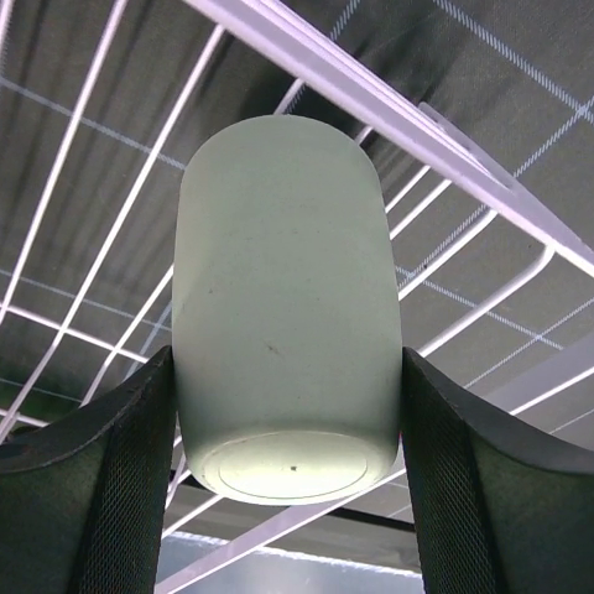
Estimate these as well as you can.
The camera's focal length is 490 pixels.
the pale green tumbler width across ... 6.1 centimeters
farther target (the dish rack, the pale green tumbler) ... The pale green tumbler
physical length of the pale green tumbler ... 11.2 centimeters
